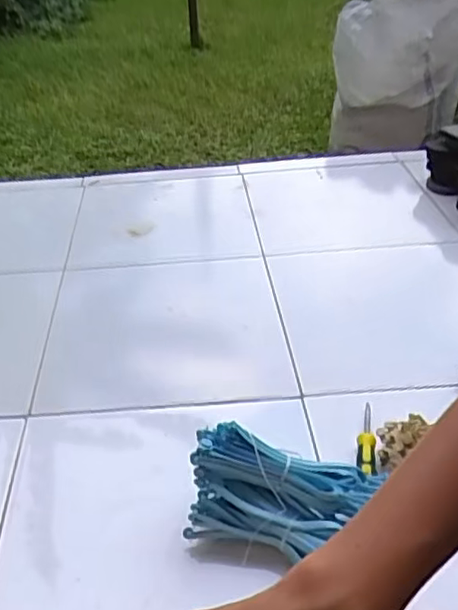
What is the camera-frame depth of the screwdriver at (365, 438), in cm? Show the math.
Edge pixels: (365, 402), (367, 475)
Physical size across the line of sight: about 9.5 cm
Apparent size = sqrt((367 - 365)^2 + (475 - 402)^2) = 73 px
Focal length: about 610 px
Depth = focal length * physical size / apparent size = 610 * 9.5 / 73 = 79.4 cm
